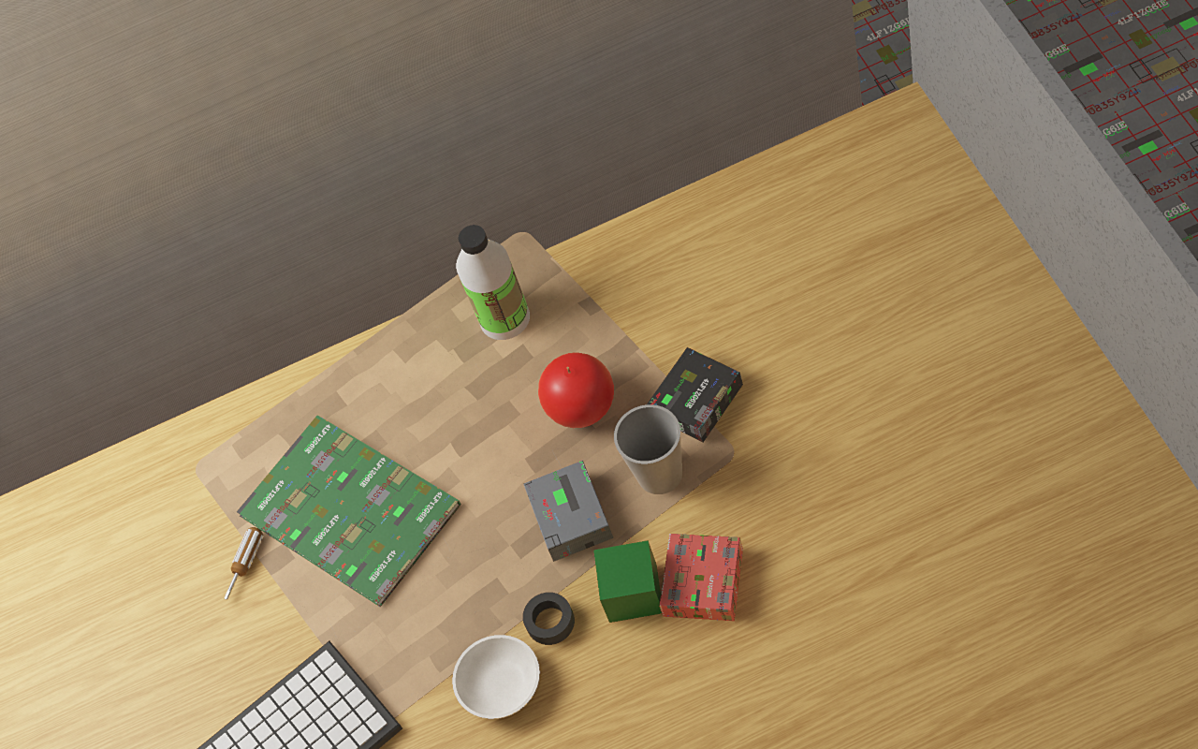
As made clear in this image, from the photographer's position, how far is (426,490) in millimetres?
2192

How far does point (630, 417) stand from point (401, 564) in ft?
0.967

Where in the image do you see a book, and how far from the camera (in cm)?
(349, 509), 219.7 cm

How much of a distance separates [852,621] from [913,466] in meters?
0.187

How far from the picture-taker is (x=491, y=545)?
7.073 feet

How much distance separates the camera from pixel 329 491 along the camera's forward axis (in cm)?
221.3

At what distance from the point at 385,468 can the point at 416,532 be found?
91 mm

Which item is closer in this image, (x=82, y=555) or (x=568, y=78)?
(x=82, y=555)

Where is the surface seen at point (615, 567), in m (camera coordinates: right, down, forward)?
(0.017, 0.198, 2.053)

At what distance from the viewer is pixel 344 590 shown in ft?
7.084

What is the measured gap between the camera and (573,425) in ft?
7.136

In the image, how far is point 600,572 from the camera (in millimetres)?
2053

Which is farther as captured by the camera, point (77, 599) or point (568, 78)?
point (568, 78)

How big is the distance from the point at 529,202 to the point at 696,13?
34.5 centimetres

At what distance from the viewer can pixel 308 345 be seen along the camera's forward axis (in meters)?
2.689

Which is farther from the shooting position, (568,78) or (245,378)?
(245,378)

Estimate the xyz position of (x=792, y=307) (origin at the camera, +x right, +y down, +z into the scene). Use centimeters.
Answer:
(21.6, -7.5, 224.3)

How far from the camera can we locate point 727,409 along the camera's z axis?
86.26 inches

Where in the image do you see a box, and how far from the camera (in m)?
[697, 392], 2.174 m
